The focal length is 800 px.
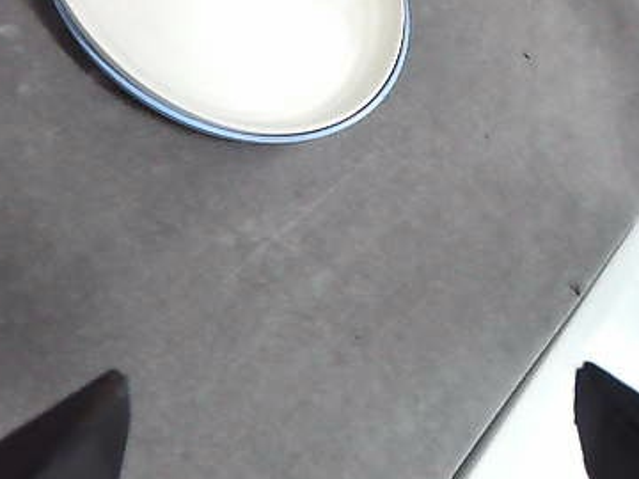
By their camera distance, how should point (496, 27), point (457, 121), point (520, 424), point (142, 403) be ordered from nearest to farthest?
1. point (142, 403)
2. point (520, 424)
3. point (457, 121)
4. point (496, 27)

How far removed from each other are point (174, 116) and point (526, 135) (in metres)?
0.233

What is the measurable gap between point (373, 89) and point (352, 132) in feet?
0.090

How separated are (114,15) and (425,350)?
9.04 inches

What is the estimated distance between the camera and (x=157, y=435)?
0.347 metres

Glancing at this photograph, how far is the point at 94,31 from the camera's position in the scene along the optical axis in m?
0.374

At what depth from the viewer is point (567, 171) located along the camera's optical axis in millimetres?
510

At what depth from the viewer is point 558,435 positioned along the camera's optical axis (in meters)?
0.434

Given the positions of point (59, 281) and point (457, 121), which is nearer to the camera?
point (59, 281)

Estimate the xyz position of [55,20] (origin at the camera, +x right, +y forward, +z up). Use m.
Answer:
(-0.128, 0.393, 0.107)

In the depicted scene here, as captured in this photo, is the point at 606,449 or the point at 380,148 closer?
the point at 606,449

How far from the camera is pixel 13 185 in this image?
0.356m

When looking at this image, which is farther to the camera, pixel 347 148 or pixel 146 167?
pixel 347 148

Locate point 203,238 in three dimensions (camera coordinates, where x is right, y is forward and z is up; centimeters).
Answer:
(-5.5, 38.7, 0.1)

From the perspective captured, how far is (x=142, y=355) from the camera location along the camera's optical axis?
0.356 metres

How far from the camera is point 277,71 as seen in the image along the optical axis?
0.435 m

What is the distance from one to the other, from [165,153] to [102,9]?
7.6cm

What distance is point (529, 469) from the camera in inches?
16.49

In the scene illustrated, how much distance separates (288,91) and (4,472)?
35.6 centimetres

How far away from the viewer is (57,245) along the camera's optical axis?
0.356 m

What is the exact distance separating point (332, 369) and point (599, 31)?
0.344 m

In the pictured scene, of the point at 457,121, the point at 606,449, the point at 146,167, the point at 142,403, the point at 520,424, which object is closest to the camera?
the point at 606,449

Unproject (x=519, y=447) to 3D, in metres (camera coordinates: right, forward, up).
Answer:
(0.104, 0.421, -0.108)
